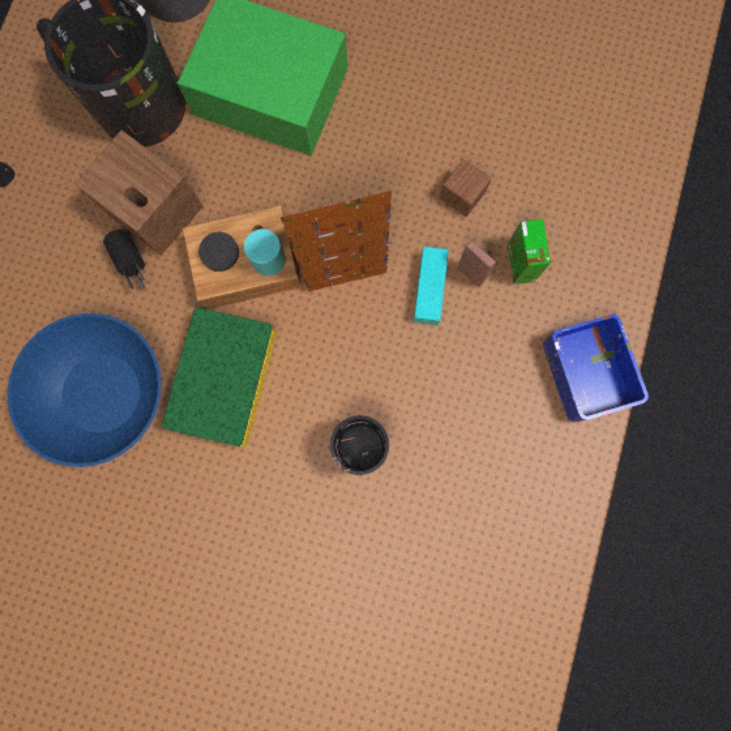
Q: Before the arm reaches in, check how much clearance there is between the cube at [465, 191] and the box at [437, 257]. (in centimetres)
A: 4 cm
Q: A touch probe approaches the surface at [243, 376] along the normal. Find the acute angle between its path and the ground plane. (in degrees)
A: 90 deg
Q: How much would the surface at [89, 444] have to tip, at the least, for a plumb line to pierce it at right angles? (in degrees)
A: 44 deg
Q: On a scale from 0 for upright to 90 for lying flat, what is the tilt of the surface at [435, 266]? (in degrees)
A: 90 deg
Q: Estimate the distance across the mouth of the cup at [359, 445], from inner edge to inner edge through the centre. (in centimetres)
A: 4 cm
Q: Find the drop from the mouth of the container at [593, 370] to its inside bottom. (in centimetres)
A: 3 cm
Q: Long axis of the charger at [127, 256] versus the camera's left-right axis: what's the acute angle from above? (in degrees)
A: 61 deg
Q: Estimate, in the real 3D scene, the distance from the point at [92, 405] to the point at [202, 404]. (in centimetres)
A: 11 cm
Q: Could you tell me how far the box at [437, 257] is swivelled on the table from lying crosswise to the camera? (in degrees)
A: 82 deg
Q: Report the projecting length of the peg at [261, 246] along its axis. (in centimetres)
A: 3 cm
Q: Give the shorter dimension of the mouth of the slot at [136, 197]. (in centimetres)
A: 1 cm
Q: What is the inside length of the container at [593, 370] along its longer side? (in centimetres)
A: 7 cm
